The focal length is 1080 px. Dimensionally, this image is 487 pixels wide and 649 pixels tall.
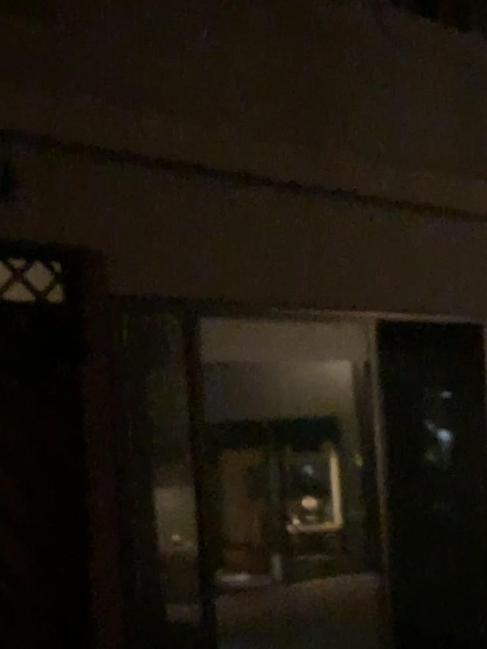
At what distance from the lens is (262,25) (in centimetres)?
511

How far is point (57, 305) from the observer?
4.33 metres

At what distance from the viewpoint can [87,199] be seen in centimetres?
421

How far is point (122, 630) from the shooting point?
4.13m

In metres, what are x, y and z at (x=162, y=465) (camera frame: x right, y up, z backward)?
(-0.33, -0.57, -4.35)

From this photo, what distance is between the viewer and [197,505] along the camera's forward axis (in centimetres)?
447

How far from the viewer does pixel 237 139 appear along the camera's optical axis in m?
4.82

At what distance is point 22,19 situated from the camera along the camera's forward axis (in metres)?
4.03

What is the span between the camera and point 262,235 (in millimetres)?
4896

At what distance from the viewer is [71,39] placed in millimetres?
4196
